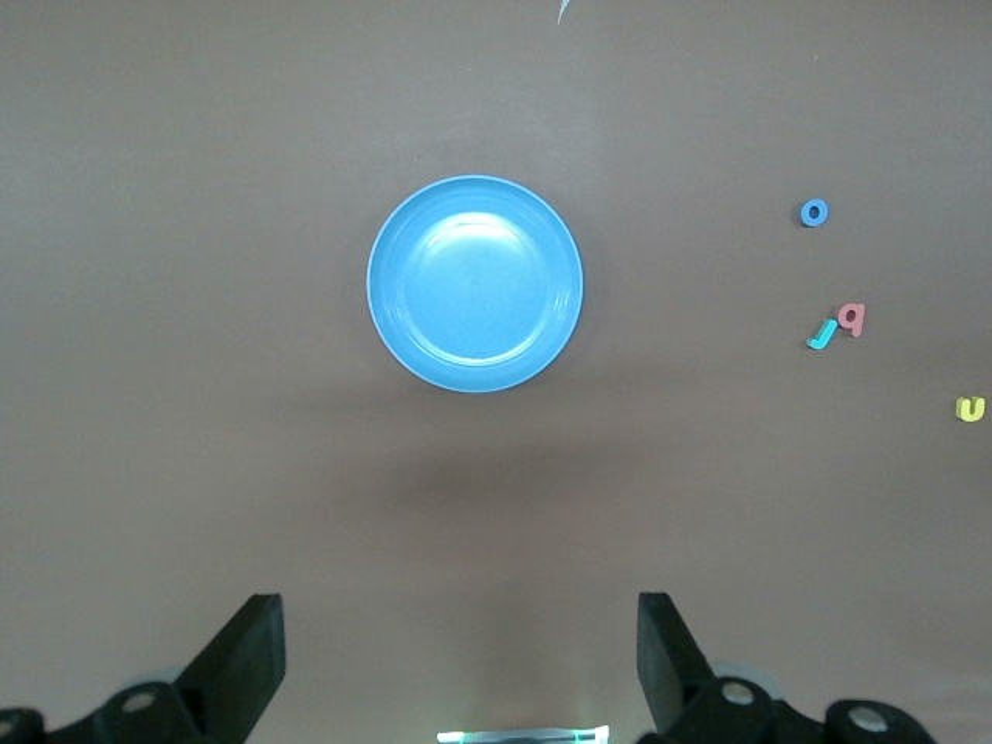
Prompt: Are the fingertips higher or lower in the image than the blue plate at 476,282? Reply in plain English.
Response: In the image, the fingertips appear lower than the blue plate at 476,282.

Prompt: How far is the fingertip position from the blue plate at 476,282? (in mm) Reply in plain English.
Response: About 430 mm straight-line.

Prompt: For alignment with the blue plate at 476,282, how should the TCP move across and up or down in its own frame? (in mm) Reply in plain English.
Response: Go 13 mm to the left and 117 mm up.

